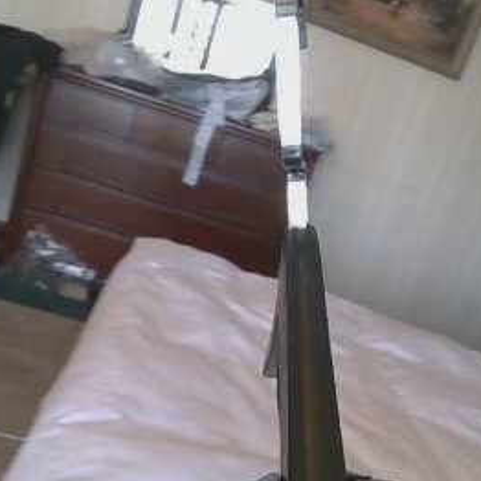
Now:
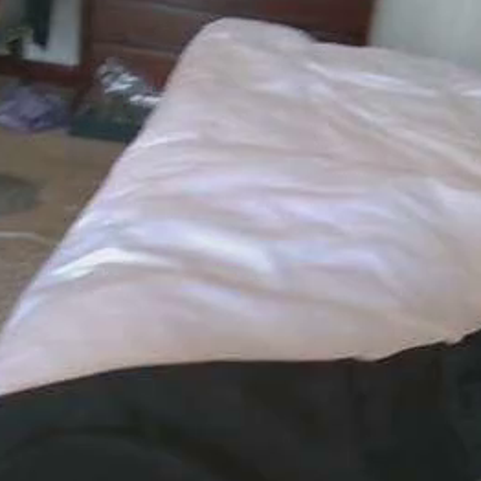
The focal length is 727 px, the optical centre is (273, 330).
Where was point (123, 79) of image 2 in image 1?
[49, 246]
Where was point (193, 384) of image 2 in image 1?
out of view
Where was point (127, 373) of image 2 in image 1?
out of view
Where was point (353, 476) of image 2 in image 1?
out of view
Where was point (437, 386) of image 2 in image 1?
out of view
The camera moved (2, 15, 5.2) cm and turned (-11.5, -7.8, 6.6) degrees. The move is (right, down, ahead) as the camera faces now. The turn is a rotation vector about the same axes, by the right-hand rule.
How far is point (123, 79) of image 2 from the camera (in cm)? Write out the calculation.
Same point in image 1: (49, 246)
Lens distortion: small
Corrected for the turn = (49, 246) rotated by (11.5, 7.8, -6.6) degrees = (130, 120)
Shift in y = 120 − 79 = 41 px
Pixels from centre = 120 − 330 = -210 px
Depth = (focal length × move down − pixels from centre × move ahead) ÷ shift = (727 × 15 − (-210) × 5.2) ÷ 41 = (10905 − (-1092)) ÷ 41 = 11997 ÷ 41 = 292.6 cm
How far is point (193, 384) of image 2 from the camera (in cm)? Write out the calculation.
Same point in image 1: out of view, so can't triangulate
Depth by eye ≈ 34.2 cm
